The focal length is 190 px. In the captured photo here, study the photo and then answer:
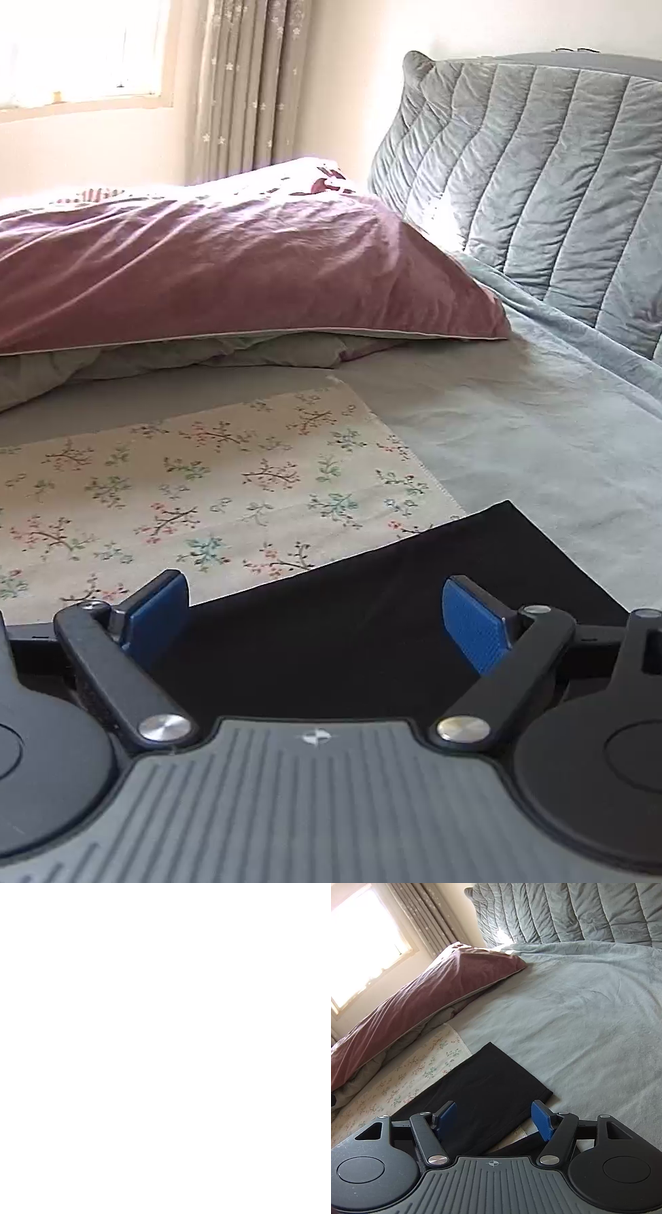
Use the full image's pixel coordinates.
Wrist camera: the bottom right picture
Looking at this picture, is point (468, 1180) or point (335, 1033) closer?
point (468, 1180)

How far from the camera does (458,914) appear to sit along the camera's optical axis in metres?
1.907

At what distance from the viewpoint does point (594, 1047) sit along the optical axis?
29.0cm

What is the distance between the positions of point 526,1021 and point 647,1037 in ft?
0.897

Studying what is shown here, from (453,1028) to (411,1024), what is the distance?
192 mm

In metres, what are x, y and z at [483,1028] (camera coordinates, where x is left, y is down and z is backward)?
(0.035, -0.055, -0.513)

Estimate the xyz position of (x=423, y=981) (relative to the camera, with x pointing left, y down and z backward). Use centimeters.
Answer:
(30.4, -28.3, -71.4)

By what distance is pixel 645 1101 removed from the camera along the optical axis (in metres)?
0.178

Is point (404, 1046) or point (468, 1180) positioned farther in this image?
point (404, 1046)

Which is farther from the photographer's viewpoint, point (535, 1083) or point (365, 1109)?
point (365, 1109)

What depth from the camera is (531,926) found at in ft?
2.533

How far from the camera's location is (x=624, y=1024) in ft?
0.952

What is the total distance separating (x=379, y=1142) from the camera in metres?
0.058

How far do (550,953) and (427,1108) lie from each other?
0.745 metres

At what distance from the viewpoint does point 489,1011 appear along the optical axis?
0.570 m

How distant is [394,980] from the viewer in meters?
2.097

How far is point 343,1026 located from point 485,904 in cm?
231.4
